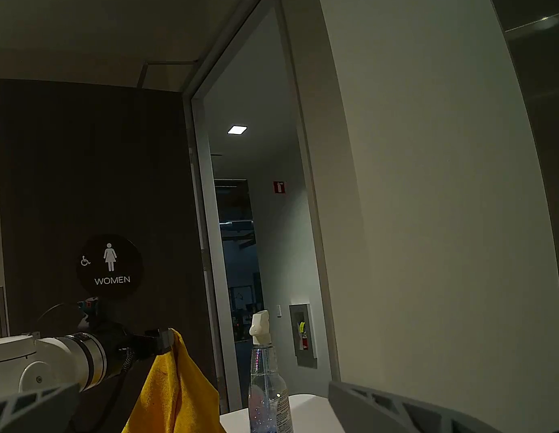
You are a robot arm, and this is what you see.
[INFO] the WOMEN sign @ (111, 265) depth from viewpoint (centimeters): 164
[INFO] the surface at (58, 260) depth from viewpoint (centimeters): 151
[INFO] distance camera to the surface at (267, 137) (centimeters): 376
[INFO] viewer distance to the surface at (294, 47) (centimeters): 127
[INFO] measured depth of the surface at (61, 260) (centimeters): 152
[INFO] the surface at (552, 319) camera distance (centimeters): 41
